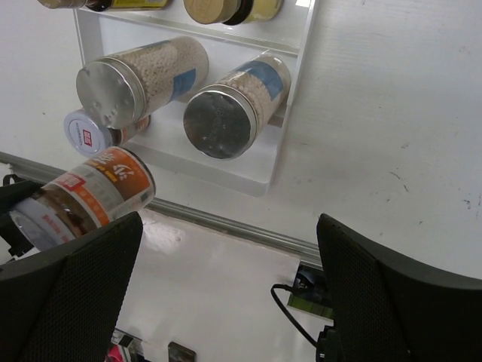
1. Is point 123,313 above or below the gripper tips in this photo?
below
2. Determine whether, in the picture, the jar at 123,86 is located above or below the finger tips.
above
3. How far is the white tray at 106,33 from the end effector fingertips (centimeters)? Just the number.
35.3
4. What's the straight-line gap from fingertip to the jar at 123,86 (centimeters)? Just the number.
15.6
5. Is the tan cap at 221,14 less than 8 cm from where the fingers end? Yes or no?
no
